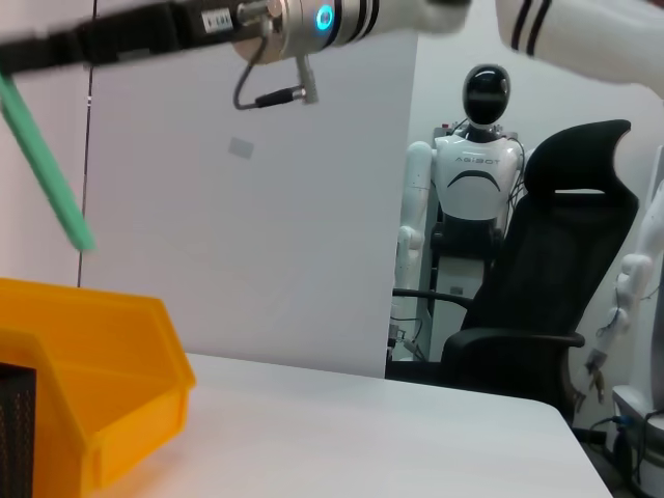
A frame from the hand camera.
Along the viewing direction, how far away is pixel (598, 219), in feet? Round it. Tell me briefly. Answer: In camera coordinates, pixel (598, 219) has a depth of 6 feet.
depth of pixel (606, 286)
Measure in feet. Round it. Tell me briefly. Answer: The z-distance from the camera to pixel (606, 286) is 8 feet.
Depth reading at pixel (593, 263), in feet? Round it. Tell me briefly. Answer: Measured from the camera, pixel (593, 263) is 5 feet away.
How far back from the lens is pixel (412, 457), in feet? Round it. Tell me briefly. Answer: Seen from the camera, pixel (412, 457) lies at a depth of 2 feet.
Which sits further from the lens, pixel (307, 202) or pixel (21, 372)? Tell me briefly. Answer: Looking at pixel (21, 372) and pixel (307, 202), the one further back is pixel (307, 202).
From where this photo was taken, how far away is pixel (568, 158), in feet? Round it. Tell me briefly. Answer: The estimated depth of pixel (568, 158) from the camera is 6 feet.
